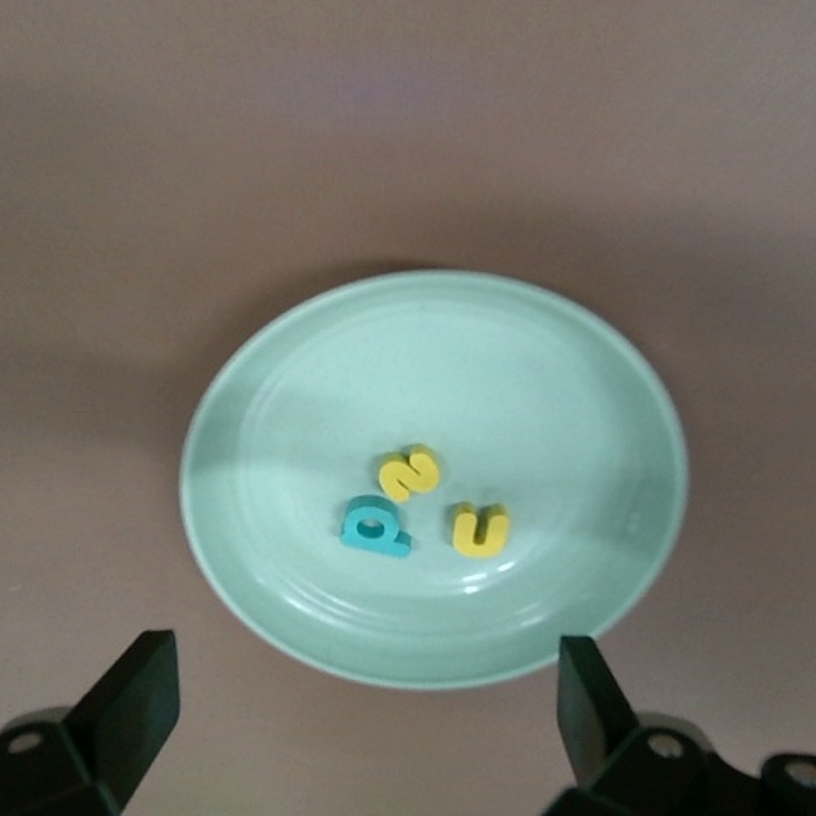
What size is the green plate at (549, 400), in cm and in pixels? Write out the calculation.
Physical span ≈ 19.4 cm
Opposite edges: (181, 481), (687, 481)
Apparent span = 687 - 181 = 506 px
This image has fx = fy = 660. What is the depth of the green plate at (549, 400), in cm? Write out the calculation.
Depth = focal length × physical span / apparent span = 660 × 19.4 / 506 = 25.3 cm
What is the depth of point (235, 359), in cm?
22.8
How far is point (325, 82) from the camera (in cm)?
21.0
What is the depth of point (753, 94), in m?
0.213
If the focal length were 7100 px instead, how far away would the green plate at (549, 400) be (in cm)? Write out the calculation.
Depth = focal length × physical span / apparent span = 7100 × 19.4 / 506 = 272.2 cm
